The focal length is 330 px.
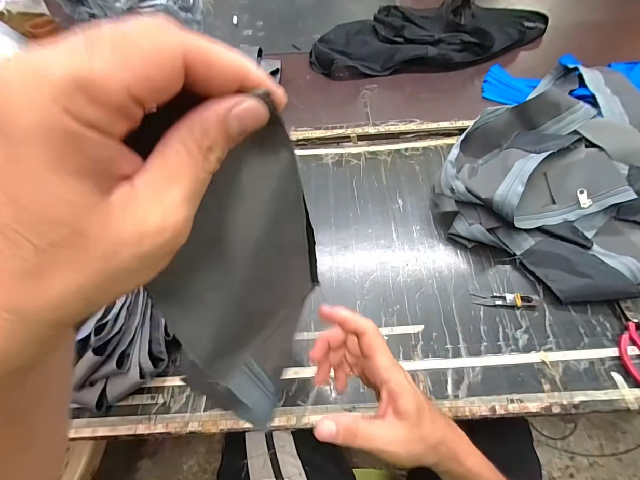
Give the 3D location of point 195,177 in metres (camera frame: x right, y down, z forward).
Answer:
(-0.049, -0.025, 0.135)

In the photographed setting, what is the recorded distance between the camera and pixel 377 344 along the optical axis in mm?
303

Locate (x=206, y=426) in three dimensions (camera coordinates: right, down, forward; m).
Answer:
(-0.159, 0.264, 0.472)

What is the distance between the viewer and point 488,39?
3.106 ft

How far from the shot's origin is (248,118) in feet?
0.46

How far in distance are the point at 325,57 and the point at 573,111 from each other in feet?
2.05

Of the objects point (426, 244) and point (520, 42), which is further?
point (520, 42)

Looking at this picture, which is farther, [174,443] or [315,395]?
[174,443]

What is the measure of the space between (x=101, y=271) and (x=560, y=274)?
63.1 cm

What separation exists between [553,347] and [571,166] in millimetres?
326

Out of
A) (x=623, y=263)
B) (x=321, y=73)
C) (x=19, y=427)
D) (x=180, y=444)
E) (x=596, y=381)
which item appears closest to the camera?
(x=19, y=427)

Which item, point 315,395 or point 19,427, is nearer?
point 19,427

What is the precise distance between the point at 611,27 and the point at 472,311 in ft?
3.96

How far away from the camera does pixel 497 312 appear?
53.6cm

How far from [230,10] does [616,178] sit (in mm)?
1299

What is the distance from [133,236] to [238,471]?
531 millimetres

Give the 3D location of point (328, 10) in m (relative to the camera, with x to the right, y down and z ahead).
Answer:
(0.032, -0.800, 1.186)

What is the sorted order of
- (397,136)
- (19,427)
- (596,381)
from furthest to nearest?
(397,136)
(596,381)
(19,427)

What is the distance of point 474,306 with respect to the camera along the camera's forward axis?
0.55 meters

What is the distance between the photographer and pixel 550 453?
102.2cm

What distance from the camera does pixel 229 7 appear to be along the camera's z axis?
1256 mm

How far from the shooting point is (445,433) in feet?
0.95

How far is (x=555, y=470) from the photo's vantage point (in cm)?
99.8
